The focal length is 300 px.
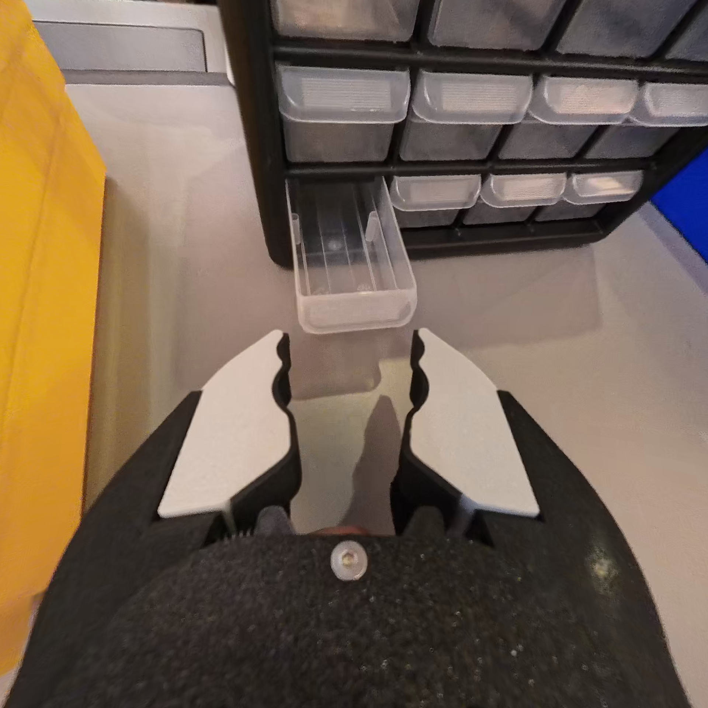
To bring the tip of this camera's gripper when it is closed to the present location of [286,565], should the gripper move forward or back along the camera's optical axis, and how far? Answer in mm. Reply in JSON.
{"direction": "back", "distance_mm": 95}

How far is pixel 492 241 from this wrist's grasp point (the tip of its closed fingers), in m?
0.144

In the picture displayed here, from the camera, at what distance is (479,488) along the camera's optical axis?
0.210 ft

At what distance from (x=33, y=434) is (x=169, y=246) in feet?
0.455

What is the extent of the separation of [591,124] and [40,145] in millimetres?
275

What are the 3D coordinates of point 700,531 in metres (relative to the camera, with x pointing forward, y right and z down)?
(0.162, 0.189, 0.097)

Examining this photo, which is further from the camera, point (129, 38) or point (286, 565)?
point (129, 38)

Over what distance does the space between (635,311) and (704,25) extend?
15.8cm

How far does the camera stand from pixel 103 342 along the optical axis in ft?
0.558

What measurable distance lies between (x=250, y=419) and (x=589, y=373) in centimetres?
21.9

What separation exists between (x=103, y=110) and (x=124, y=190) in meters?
0.106

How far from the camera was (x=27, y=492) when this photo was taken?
0.105 m

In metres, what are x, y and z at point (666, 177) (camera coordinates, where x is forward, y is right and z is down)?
(0.191, 0.201, -0.113)

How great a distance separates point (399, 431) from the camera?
0.167 meters

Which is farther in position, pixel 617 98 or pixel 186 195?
pixel 186 195

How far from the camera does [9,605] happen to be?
9.2 cm

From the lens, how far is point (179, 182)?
0.231 metres

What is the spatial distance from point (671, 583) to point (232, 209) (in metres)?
0.346

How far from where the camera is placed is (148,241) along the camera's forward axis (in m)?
0.204

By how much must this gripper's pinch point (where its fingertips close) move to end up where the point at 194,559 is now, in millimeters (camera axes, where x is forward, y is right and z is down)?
(-94, -25, 44)

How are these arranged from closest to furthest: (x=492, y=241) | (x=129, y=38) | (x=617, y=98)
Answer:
(x=617, y=98)
(x=492, y=241)
(x=129, y=38)

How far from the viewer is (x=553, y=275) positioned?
0.233 meters

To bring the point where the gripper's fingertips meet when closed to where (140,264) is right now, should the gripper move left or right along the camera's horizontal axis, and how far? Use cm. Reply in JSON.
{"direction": "left", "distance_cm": 13.9}

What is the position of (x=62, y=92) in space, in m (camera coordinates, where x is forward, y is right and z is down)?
(0.177, -0.174, -0.156)

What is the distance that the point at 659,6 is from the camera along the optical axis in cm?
12.4

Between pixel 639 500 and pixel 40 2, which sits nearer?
pixel 639 500

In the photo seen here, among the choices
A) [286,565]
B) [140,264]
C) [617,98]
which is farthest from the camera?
[140,264]
